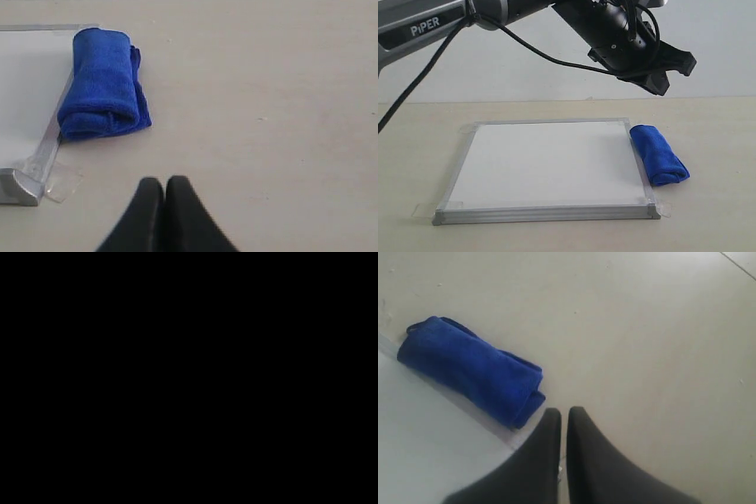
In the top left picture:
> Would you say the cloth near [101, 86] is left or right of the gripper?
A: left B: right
A
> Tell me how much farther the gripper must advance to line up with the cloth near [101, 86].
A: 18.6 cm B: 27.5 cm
B
